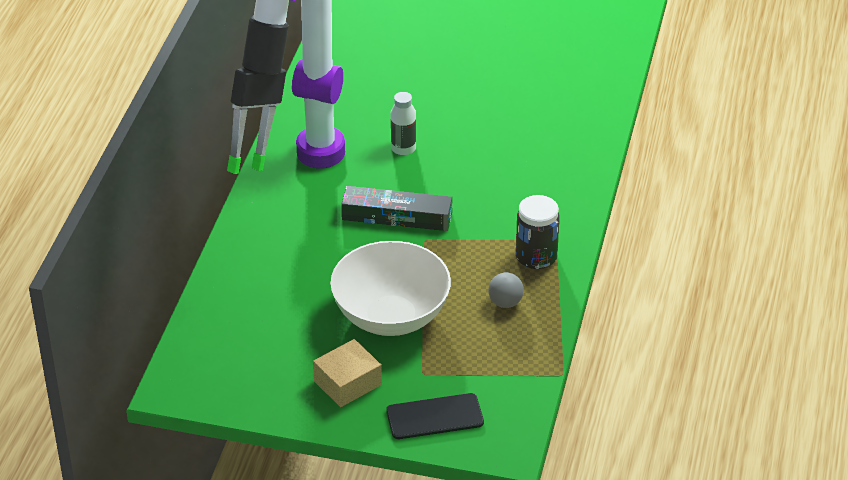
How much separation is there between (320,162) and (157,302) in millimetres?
373

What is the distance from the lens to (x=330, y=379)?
320.7 cm

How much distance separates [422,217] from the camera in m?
3.51

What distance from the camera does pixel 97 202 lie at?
3.25 meters

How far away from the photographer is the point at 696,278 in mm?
4601

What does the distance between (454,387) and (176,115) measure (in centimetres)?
71.9

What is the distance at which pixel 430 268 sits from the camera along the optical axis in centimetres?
338.3

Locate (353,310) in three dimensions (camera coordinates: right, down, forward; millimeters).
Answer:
(-113, 113, 3358)

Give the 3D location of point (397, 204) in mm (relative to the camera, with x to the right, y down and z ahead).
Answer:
(-44, -59, 3514)

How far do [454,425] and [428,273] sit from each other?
1.009 ft

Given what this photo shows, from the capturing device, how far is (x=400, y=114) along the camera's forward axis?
11.848 ft

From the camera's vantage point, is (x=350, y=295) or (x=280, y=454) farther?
(x=280, y=454)

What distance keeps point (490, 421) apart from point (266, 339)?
15.48 inches

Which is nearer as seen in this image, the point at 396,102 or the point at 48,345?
the point at 48,345

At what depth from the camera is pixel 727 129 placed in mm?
4980

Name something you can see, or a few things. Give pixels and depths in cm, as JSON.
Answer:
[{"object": "ball", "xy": [506, 290], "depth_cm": 334.3}, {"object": "bowl", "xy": [390, 287], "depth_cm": 340.6}]

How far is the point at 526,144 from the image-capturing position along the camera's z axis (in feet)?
12.10

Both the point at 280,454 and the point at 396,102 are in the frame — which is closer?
the point at 396,102
